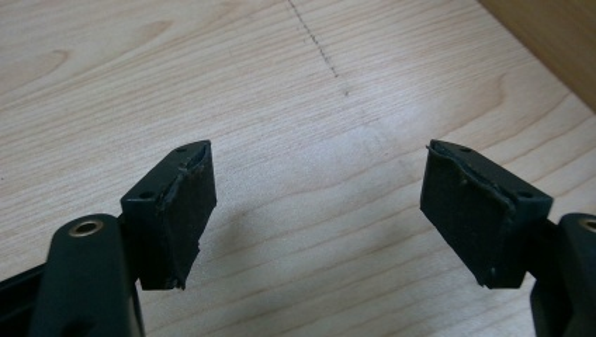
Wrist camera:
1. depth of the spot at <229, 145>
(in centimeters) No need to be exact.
12 cm or so.
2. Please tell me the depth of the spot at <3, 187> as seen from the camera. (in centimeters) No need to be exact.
Around 12 cm.
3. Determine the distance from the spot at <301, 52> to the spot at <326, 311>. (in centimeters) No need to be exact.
Around 11 cm, point to point.
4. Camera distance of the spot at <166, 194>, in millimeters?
Maybe 71 mm.
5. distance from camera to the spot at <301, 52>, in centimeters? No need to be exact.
The spot at <301, 52> sits about 14 cm away.
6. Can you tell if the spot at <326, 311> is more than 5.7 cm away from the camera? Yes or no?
yes
